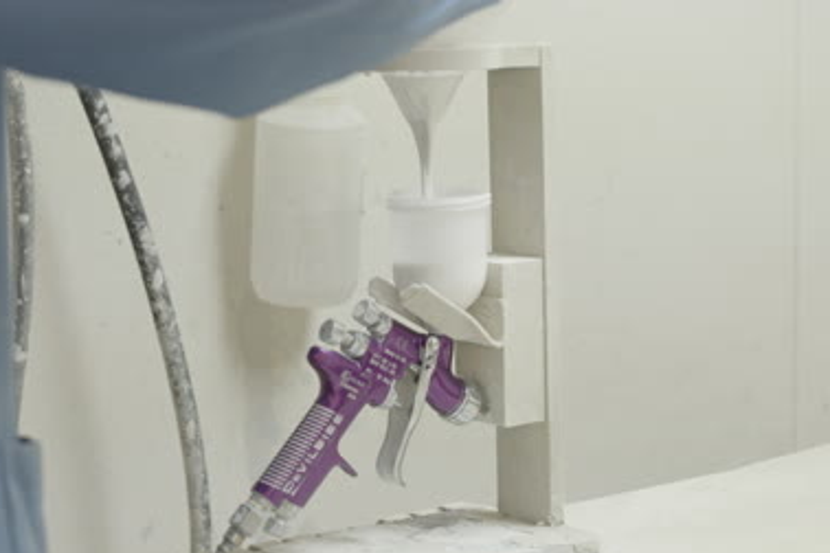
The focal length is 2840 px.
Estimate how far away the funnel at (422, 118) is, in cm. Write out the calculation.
Edges: (422, 71), (425, 198)
Actual size ≈ 9.7 cm
Apparent size = √((425 − 422)² + (198 − 71)²) = 127 px
Distance from the camera = focal length × actual size / apparent size = 2840 × 9.7 / 127 = 216.9 cm
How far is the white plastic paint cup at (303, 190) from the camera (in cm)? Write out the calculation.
Edges: (313, 99), (307, 308)
Actual size ≈ 17.1 cm
Apparent size = √((313 − 307)² + (308 − 99)²) = 209 px
Distance from the camera = focal length × actual size / apparent size = 2840 × 17.1 / 209 = 232.4 cm
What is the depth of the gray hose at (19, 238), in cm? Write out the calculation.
Edges: (11, 71), (19, 405)
Actual size ≈ 25.3 cm
Apparent size = √((19 − 11)² + (405 − 71)²) = 334 px
Distance from the camera = focal length × actual size / apparent size = 2840 × 25.3 / 334 = 215.1 cm
